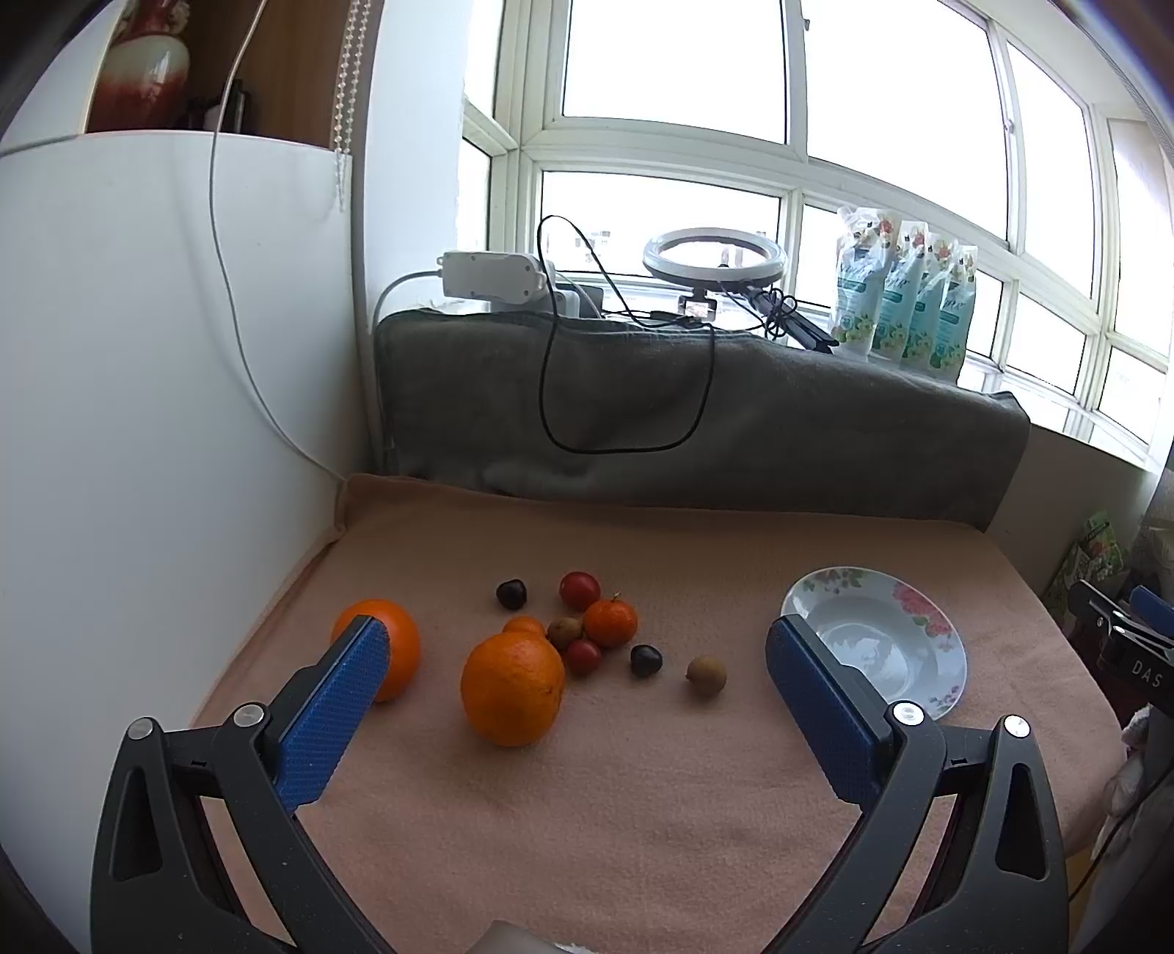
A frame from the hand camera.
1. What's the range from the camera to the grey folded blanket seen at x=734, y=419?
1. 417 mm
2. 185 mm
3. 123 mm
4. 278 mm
1. 417 mm
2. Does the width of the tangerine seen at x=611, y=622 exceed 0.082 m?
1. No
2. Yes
1. No
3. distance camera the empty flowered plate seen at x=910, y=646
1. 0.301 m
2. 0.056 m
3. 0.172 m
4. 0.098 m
1. 0.301 m
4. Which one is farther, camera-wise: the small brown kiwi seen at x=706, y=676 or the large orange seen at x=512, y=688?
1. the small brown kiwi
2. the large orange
1. the small brown kiwi
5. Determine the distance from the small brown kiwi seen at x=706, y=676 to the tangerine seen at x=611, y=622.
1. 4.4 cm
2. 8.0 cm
2. 8.0 cm
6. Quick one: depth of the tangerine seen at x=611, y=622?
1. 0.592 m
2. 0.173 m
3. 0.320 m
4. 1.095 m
3. 0.320 m
